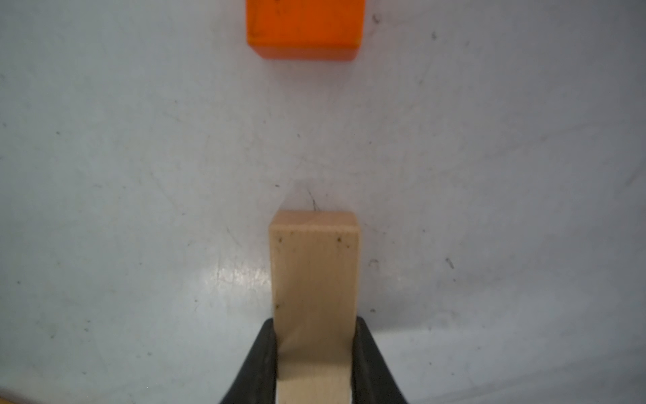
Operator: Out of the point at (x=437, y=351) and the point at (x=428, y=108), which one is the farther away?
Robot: the point at (x=437, y=351)
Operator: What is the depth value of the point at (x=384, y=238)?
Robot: 84 millimetres
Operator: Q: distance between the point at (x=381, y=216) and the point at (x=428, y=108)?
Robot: 36 millimetres
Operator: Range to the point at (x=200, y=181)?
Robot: 81 millimetres
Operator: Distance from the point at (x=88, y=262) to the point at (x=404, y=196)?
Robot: 128 millimetres
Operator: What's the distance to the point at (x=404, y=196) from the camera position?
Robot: 79 millimetres
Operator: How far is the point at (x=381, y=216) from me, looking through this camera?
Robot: 82 millimetres
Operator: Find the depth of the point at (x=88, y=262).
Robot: 93 millimetres
